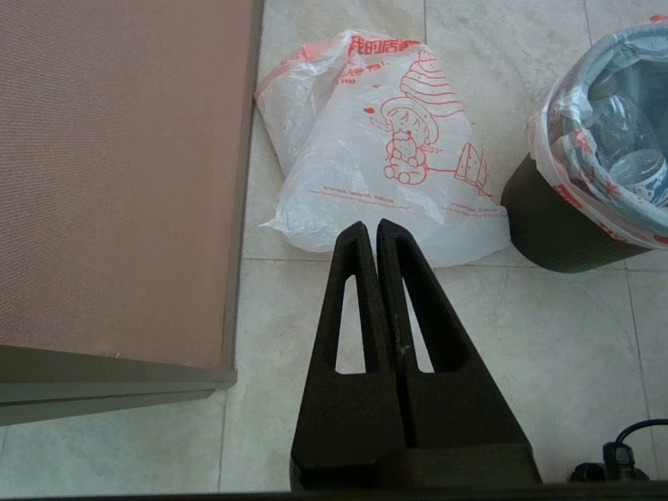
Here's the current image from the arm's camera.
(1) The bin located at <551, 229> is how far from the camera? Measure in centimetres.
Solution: Somewhere near 60.5 cm.
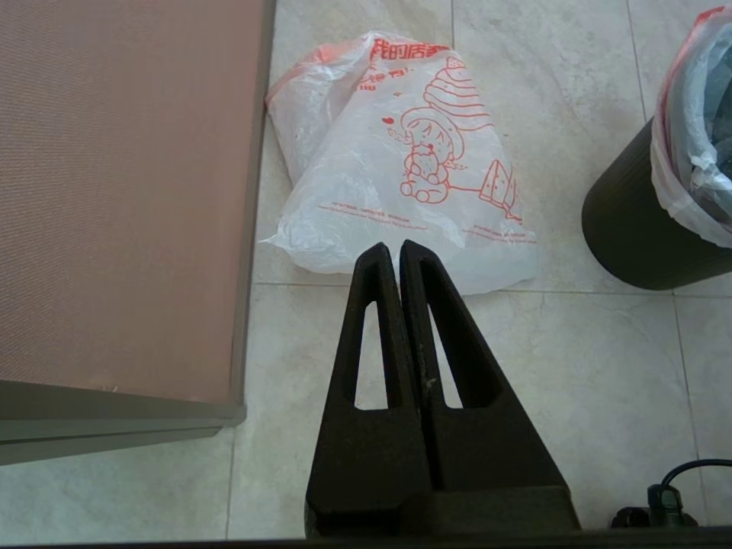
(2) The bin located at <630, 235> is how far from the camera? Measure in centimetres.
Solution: Somewhere near 63.6 cm.
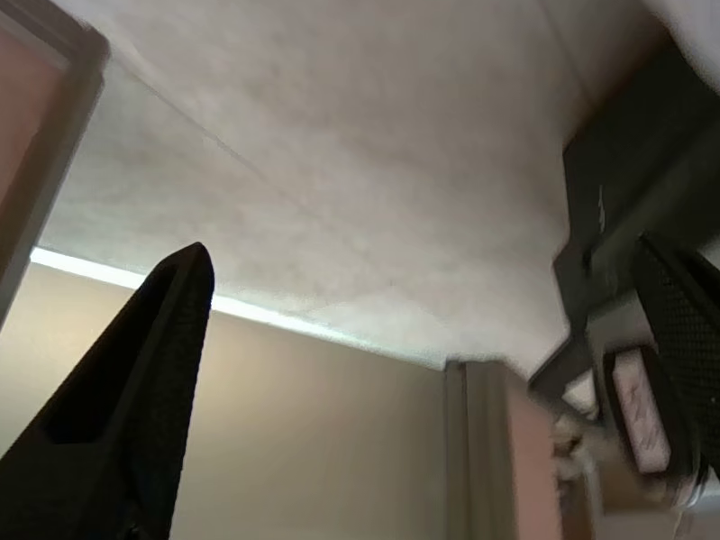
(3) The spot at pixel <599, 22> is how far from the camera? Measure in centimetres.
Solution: Somewhere near 45.5 cm.
